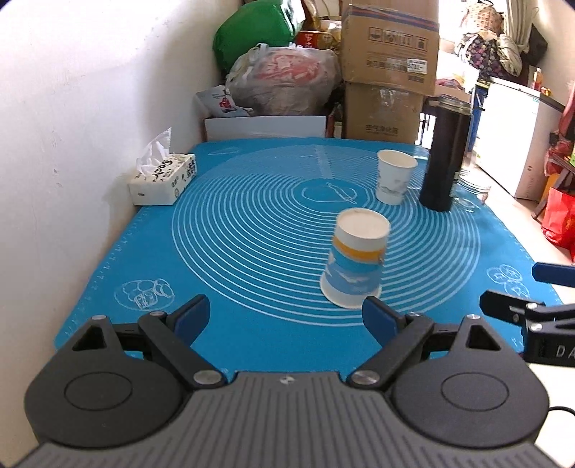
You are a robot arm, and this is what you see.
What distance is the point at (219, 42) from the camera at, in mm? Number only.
733
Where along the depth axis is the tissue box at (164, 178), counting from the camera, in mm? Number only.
414
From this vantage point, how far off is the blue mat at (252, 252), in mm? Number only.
343
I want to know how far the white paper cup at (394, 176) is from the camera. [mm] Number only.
397
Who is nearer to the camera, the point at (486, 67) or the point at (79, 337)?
point at (79, 337)
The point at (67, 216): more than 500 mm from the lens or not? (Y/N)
N.
